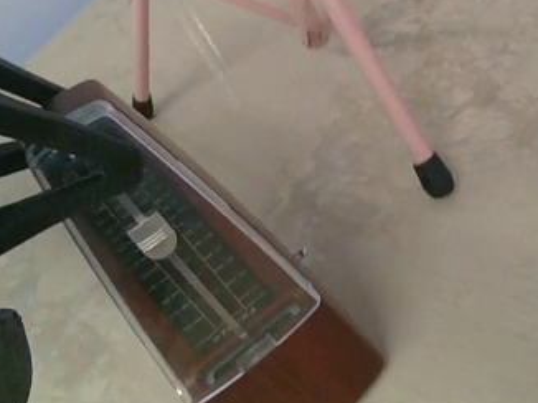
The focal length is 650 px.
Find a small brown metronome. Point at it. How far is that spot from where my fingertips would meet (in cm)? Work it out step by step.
Where the fingertips would meet: pixel (319, 345), depth ~ 9.6 cm
Small brown metronome: pixel (266, 362), depth ~ 29.1 cm
Forward = object depth - fingertip depth = 29.1 - 9.6 = 19.5 cm
Right of the fingertips ~ -2.3 cm
Down from the fingertips ~ 7.6 cm
Total distance = sqrt(forward**2 + right**2 + down**2) = sqrt(19.5**2 + (-2.3)**2 + 7.6**2) = 21.1 cm
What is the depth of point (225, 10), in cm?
69.4
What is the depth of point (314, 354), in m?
0.303
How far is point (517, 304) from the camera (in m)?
0.338
